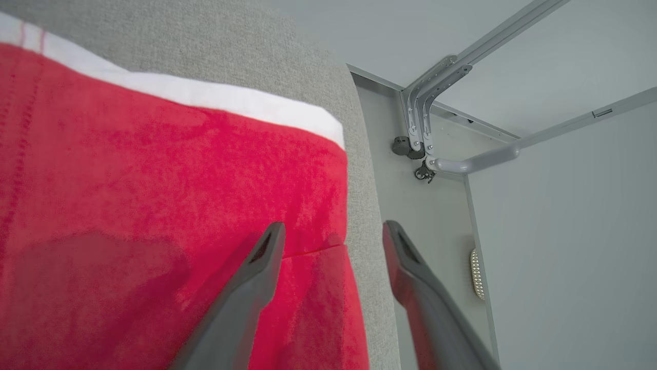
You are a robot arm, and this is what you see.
### The surface at column 273, row 40 nearer to the lens than the surface at column 378, row 19?
Yes.

### camera distance: the surface at column 567, row 185 less than the surface at column 376, row 294?
No.

### If I drew a straight line from the surface at column 599, row 119 to the surface at column 378, row 19, how long would it be (centimeters)? Tell me briefly.
The distance is about 57.8 centimetres.

### Q: distance between the surface at column 567, row 185 and the surface at column 476, row 234 (centimeters)? Tell me briefly.
They're about 25.0 centimetres apart.

### Let me know the depth of the surface at column 599, row 119. Give it in centimeters. Tell me briefly.
That's 58.0 centimetres.

### Work out how far the surface at column 385, row 84 is from the camera's viewpoint. Give it in centimeters. Tell me briefly.
I'd say 76.0 centimetres.

